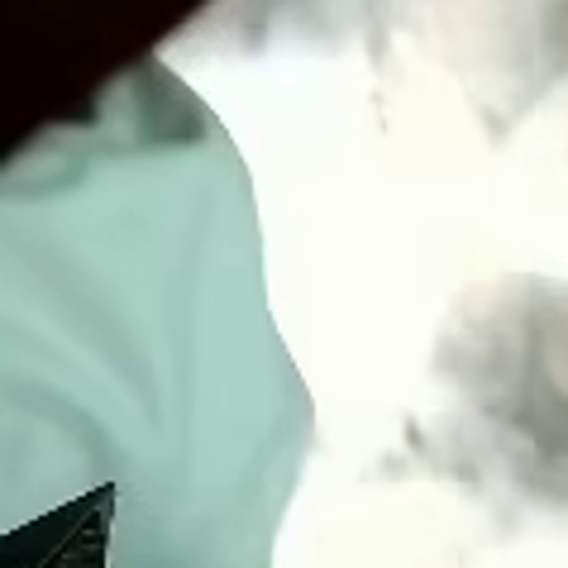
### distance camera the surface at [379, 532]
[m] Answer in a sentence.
The estimated depth of the surface at [379, 532] from the camera is 0.362 m.

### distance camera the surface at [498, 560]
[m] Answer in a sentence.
The estimated depth of the surface at [498, 560] from the camera is 0.363 m.

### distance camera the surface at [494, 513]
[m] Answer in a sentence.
The estimated depth of the surface at [494, 513] from the camera is 0.364 m.

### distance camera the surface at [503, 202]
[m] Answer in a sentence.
The estimated depth of the surface at [503, 202] from the camera is 0.370 m.

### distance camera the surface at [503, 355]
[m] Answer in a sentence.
The estimated depth of the surface at [503, 355] from the camera is 0.367 m.

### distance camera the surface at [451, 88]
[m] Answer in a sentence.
The estimated depth of the surface at [451, 88] from the camera is 0.372 m.

